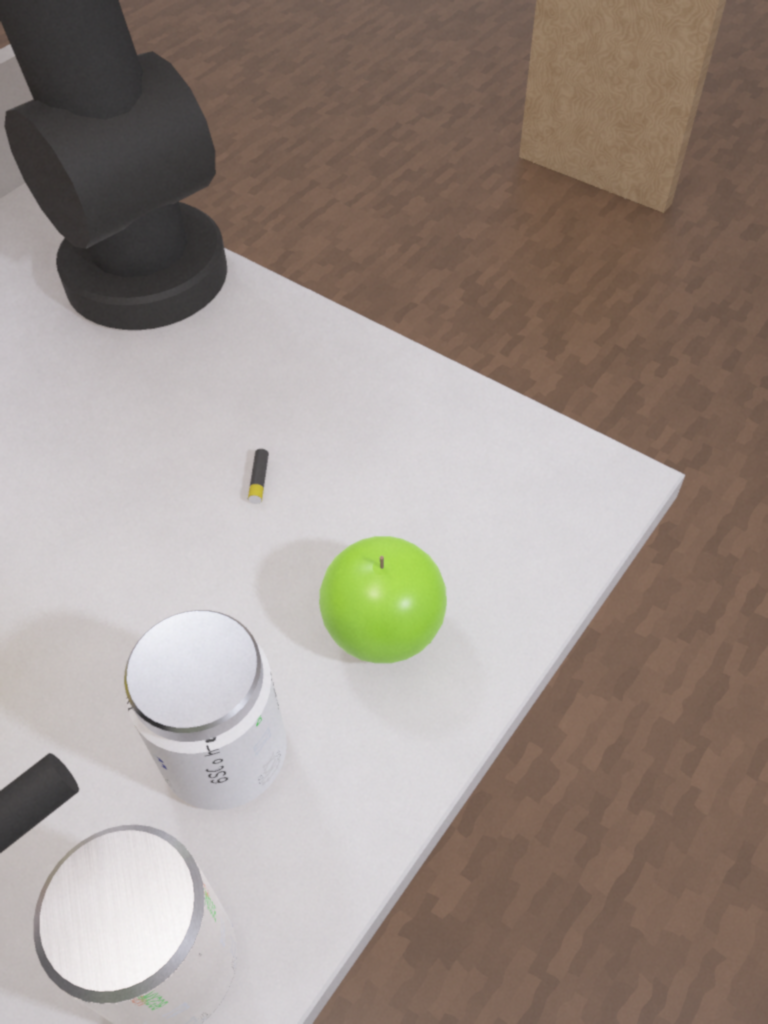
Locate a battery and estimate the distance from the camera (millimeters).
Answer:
[258, 476], 678 millimeters

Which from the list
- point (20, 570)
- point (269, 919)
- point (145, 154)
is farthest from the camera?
point (145, 154)

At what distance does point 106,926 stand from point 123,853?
0.03m

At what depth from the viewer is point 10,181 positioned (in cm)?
89.9

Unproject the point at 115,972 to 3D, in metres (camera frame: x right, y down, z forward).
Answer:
(-0.112, 0.192, 0.393)

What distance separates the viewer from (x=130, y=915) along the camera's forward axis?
40.6cm

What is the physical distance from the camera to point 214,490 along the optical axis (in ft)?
2.24

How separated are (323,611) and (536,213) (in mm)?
1467

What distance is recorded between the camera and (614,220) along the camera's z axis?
1827mm

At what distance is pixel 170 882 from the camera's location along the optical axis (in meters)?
0.41

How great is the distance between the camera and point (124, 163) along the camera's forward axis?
0.68 metres

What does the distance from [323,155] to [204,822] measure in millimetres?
1705

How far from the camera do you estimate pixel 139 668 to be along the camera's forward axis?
1.568 ft

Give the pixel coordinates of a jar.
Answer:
(206, 708)

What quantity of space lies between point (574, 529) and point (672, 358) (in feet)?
3.42

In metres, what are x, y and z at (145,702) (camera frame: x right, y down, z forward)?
(-0.118, 0.094, 0.467)

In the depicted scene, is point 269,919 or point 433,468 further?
point 433,468

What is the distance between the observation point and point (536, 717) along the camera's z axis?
1217mm

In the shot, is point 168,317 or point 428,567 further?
point 168,317
